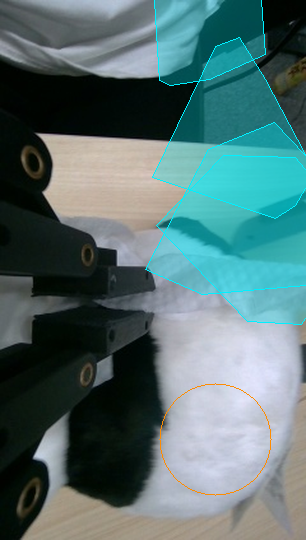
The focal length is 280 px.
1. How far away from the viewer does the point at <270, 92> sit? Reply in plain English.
Approximately 103.2 centimetres.
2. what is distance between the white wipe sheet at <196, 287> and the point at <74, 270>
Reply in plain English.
Close to 4.8 centimetres.
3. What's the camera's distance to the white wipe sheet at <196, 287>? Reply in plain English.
About 9.7 centimetres.
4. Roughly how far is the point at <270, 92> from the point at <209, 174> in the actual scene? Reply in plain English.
Looks like 107.7 centimetres.
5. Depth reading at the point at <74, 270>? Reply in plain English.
6.4 centimetres, roughly.
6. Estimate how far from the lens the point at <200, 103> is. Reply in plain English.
42.6 centimetres.
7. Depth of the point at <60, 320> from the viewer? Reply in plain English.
Somewhere near 7.6 centimetres.
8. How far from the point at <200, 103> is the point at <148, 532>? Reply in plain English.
I get 52.9 centimetres.
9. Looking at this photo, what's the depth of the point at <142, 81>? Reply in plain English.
31.5 centimetres from the camera.
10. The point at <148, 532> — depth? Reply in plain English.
24.5 centimetres or so.
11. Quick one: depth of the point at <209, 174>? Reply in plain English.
The depth is 22.4 centimetres.
